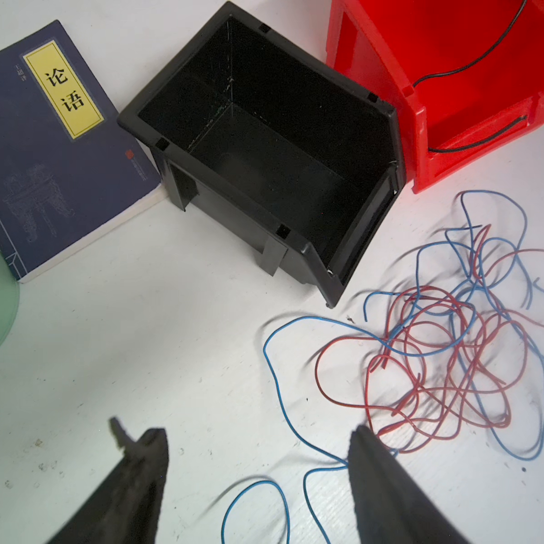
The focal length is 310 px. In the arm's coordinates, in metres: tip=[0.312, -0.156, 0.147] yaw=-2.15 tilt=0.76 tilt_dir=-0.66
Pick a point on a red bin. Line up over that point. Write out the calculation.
Red bin: at (435, 25)
Where the gripper would land: (245, 396)
Error right in the picture ≈ 0.171 m
Error up in the picture ≈ 0.301 m
Picture right, in the arm's axes = (cos(yaw), sin(yaw)) = (cos(-2.15), sin(-2.15)) = (-0.547, -0.837)
Picture up, in the arm's axes = (-sin(yaw), cos(yaw)) = (0.837, -0.547)
Move = error right · picture right + error up · picture up = 0.171 · (-0.547, -0.837) + 0.301 · (0.837, -0.547) = (0.158, -0.308) m
Target = tip + move = (0.312, -0.156) + (0.158, -0.308) = (0.470, -0.464) m
Distance to move = √(0.158² + (-0.308)²) = 0.346 m
Lined up already (within 0.02 m)? 0.346 ≥ 0.02, so no
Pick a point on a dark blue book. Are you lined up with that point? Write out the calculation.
Dark blue book: at (61, 176)
Where the gripper would land: (245, 396)
Error right in the picture ≈ -0.150 m
Error up in the picture ≈ 0.158 m
Picture right, in the arm's axes = (cos(yaw), sin(yaw)) = (cos(-2.15), sin(-2.15)) = (-0.547, -0.837)
Picture up, in the arm's axes = (-sin(yaw), cos(yaw)) = (0.837, -0.547)
Move = error right · picture right + error up · picture up = -0.150 · (-0.547, -0.837) + 0.158 · (0.837, -0.547) = (0.214, 0.039) m
Target = tip + move = (0.312, -0.156) + (0.214, 0.039) = (0.526, -0.117) m
Distance to move = √(0.214² + 0.039²) = 0.218 m
Lined up (within 0.02 m)? 0.218 ≥ 0.02, so no
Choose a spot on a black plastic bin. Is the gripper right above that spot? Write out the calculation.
Black plastic bin: at (275, 144)
Where the gripper would land: (245, 396)
Error right in the picture ≈ 0.025 m
Error up in the picture ≈ 0.201 m
Picture right, in the arm's axes = (cos(yaw), sin(yaw)) = (cos(-2.15), sin(-2.15)) = (-0.547, -0.837)
Picture up, in the arm's axes = (-sin(yaw), cos(yaw)) = (0.837, -0.547)
Move = error right · picture right + error up · picture up = 0.025 · (-0.547, -0.837) + 0.201 · (0.837, -0.547) = (0.155, -0.131) m
Target = tip + move = (0.312, -0.156) + (0.155, -0.131) = (0.467, -0.287) m
Distance to move = √(0.155² + (-0.131)²) = 0.203 m
Lined up (within 0.02 m)? 0.203 ≥ 0.02, so no
